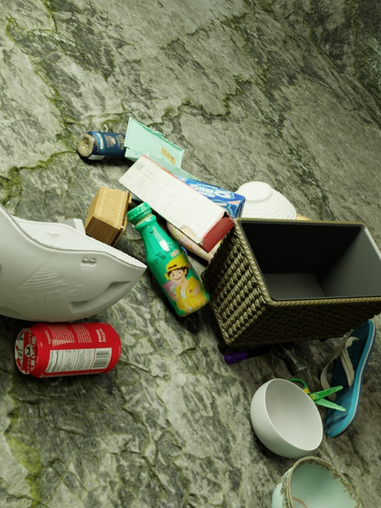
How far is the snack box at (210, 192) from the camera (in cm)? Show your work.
Endpoints: (179, 177), (235, 218)
True span ≈ 13.8 cm
Span in pixels = √((235 - 179)² + (218 - 177)²) = 69 px
Focal length ≈ 650 px
Depth = focal length × true span / span in pixels = 650 × 13.8 / 69 = 130.0 cm
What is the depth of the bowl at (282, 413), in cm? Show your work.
Endpoints: (285, 379), (285, 457)
True span ≈ 13.5 cm
Span in pixels = 457 - 379 = 78 px
Depth = focal length × true span / span in pixels = 650 × 13.5 / 78 = 112.5 cm
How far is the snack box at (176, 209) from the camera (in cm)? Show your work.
Endpoints: (131, 167), (223, 237)
True span ≈ 20.9 cm
Span in pixels = √((223 - 131)² + (237 - 167)²) = 116 px
Depth = focal length × true span / span in pixels = 650 × 20.9 / 116 = 117.1 cm
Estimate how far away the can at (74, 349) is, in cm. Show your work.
Endpoints: (13, 350), (121, 349)
True span ≈ 15.3 cm
Span in pixels = √((121 - 13)² + (350 - 349)²) = 108 px
Depth = focal length × true span / span in pixels = 650 × 15.3 / 108 = 92.1 cm
